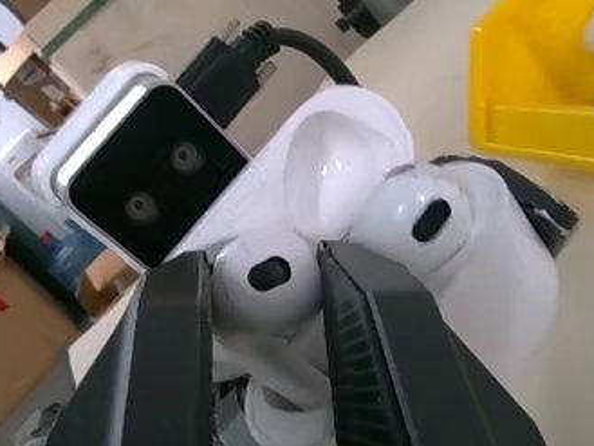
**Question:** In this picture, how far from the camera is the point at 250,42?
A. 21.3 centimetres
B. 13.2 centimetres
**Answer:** A

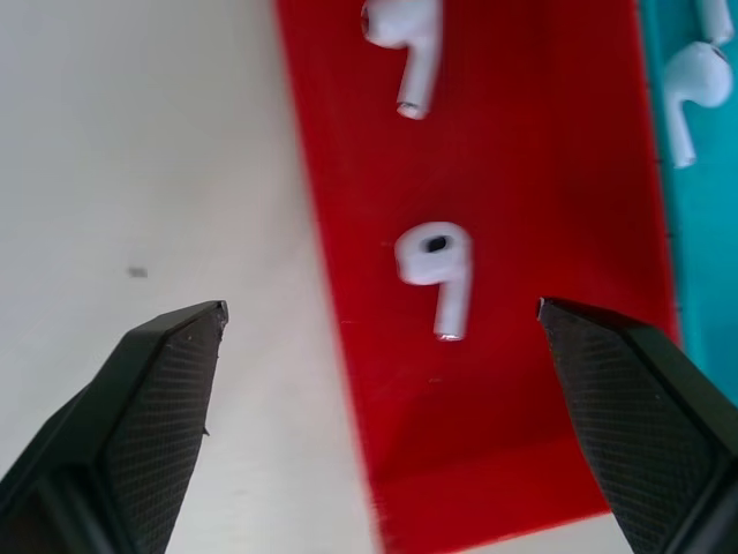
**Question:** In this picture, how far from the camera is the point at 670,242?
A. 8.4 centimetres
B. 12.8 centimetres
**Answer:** B

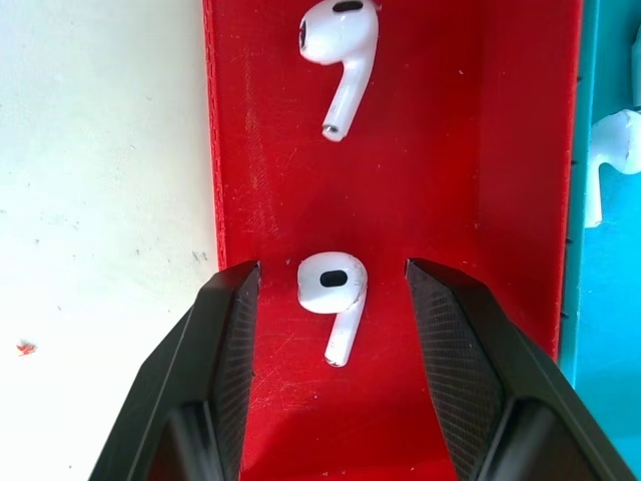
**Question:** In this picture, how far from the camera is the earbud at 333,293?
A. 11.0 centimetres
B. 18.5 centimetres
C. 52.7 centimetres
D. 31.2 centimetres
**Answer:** A

